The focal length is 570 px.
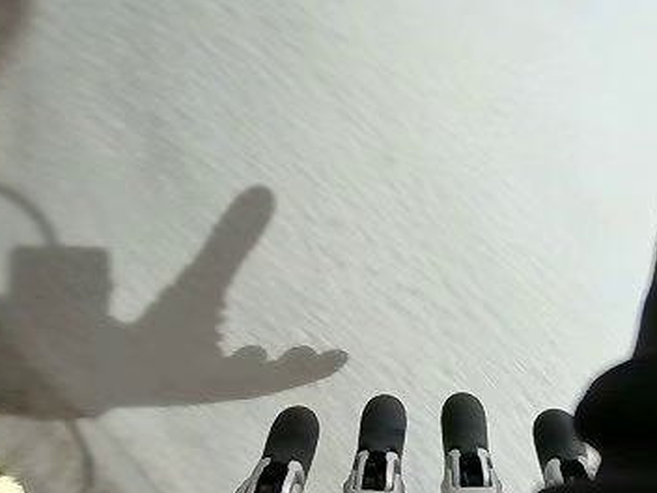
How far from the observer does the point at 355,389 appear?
279 millimetres

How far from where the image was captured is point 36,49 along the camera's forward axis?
0.984 feet

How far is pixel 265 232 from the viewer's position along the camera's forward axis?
28.4cm

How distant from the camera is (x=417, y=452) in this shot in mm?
275

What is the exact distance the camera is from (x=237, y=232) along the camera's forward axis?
28.6cm

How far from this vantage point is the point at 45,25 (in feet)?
0.979

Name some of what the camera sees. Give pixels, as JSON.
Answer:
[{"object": "mattress cover", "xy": [387, 64]}]

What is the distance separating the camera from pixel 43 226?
11.77 inches

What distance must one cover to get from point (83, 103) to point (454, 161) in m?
0.179

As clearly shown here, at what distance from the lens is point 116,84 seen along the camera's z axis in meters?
0.294

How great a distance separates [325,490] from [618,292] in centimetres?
17.7

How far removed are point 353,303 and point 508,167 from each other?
101 millimetres

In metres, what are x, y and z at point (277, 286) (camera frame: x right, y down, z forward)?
(-0.025, 0.020, 0.284)

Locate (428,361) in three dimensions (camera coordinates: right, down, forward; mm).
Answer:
(49, 56, 273)

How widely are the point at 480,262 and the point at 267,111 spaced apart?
125 millimetres
